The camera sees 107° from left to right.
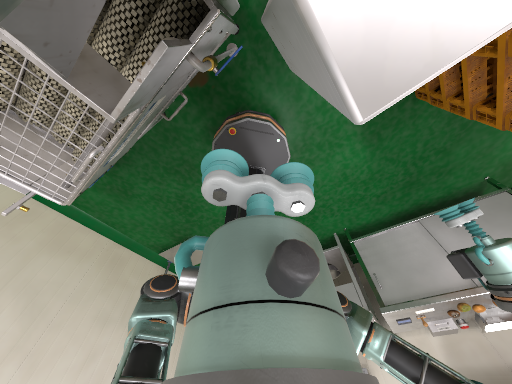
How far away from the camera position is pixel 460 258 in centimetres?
27.4

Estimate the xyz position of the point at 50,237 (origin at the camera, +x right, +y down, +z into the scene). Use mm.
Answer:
(-1877, 415, 1717)

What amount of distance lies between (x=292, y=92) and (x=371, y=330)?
132.6 centimetres

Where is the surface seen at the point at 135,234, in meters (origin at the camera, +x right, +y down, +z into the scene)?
(-1.445, 0.510, 2.254)

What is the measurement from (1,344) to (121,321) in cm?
76.7

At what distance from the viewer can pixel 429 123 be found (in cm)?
144.9

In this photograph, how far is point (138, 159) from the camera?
1615mm

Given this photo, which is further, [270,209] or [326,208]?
[326,208]

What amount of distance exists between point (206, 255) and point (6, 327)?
7.682 feet

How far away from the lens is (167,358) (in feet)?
1.12

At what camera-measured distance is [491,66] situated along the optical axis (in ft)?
2.75

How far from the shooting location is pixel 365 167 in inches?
66.71

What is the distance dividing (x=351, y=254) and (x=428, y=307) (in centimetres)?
114.1

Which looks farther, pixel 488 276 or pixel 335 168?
pixel 335 168

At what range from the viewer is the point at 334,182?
5.896 feet

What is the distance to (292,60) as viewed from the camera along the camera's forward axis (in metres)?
0.26

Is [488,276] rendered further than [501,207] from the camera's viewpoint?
No

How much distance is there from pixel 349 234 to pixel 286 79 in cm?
175.0

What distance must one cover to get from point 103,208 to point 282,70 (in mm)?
2156

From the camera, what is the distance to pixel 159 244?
2386mm

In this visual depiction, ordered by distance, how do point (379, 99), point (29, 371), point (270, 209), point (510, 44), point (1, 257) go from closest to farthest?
1. point (270, 209)
2. point (379, 99)
3. point (510, 44)
4. point (29, 371)
5. point (1, 257)

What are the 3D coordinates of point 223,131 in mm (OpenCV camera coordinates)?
(-209, -389, 1209)

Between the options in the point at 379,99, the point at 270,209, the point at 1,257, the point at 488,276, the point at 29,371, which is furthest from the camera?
the point at 1,257
